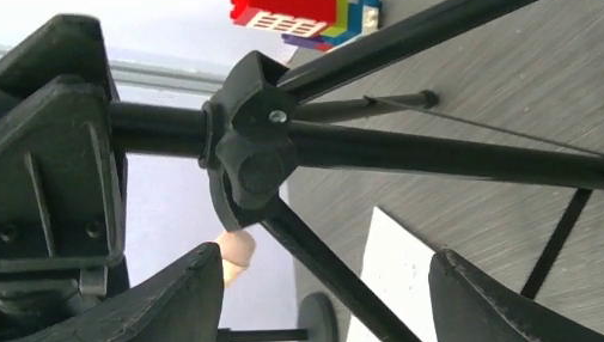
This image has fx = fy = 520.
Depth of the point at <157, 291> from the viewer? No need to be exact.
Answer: 0.11 meters.
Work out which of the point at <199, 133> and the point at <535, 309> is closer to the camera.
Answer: The point at <535, 309>.
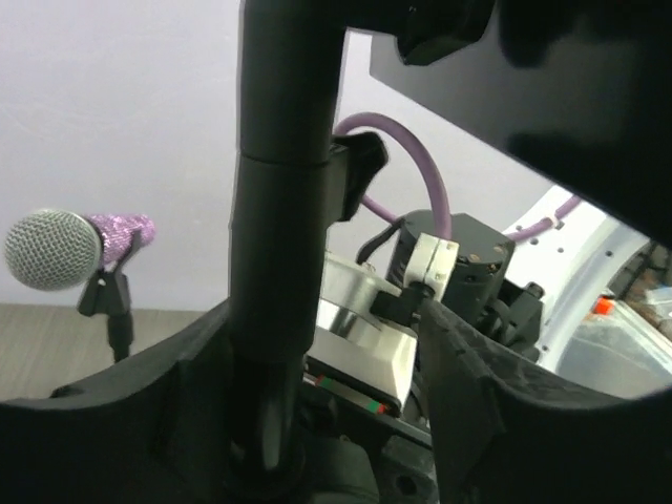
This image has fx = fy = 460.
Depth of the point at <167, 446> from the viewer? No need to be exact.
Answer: 0.08 meters.
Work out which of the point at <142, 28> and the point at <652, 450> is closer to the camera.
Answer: The point at <652, 450>.
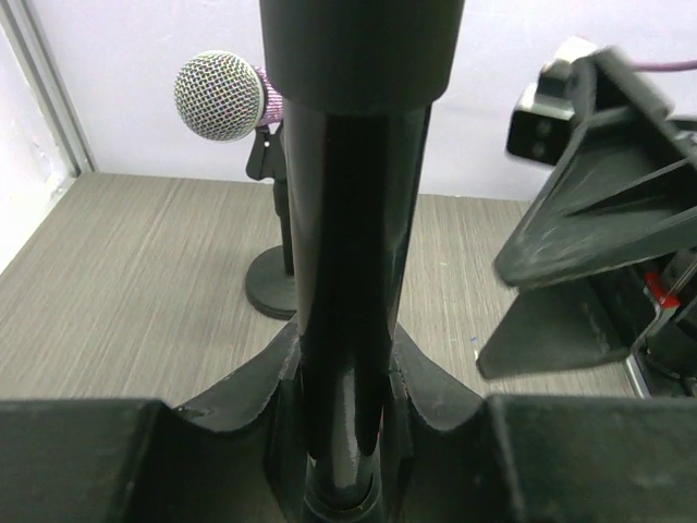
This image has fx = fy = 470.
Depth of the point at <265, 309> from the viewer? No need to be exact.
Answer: 0.51 meters.
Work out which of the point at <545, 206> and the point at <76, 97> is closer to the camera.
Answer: The point at <545, 206>.
